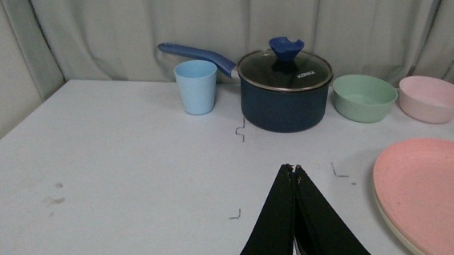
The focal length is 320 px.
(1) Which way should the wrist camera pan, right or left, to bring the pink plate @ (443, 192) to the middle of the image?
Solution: Right.
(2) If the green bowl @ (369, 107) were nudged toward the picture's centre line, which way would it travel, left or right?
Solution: Left.
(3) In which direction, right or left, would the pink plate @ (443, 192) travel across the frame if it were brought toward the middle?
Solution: Left.
